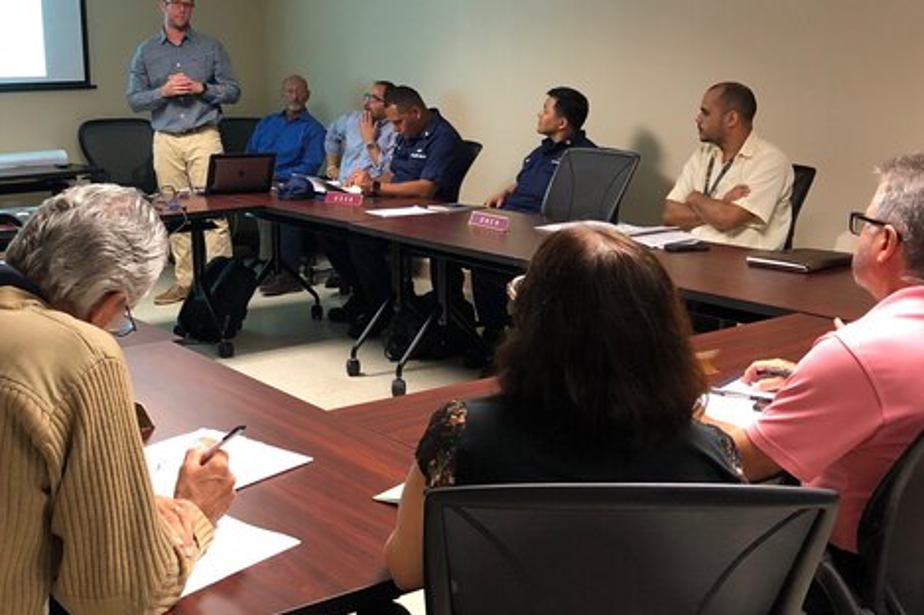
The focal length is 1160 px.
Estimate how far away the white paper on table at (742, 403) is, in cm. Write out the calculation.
Opposite edges: (702, 396), (774, 396)
Actual size ≈ 13.9 cm
Size in the image = 774 − 702 = 72 px
Distance = focal length × actual size / size in the image = 1160 × 13.9 / 72 = 223.9 cm
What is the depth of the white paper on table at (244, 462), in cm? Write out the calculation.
Opposite edges: (149, 473), (312, 458)
Actual size ≈ 28.8 cm
Size in the image = √((312 − 149)² + (473 − 458)²) = 164 px
Distance = focal length × actual size / size in the image = 1160 × 28.8 / 164 = 203.7 cm
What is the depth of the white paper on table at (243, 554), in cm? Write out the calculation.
Opposite edges: (181, 594), (299, 540)
Actual size ≈ 19.0 cm
Size in the image = √((299 − 181)² + (594 − 540)²) = 130 px
Distance = focal length × actual size / size in the image = 1160 × 19.0 / 130 = 169.5 cm
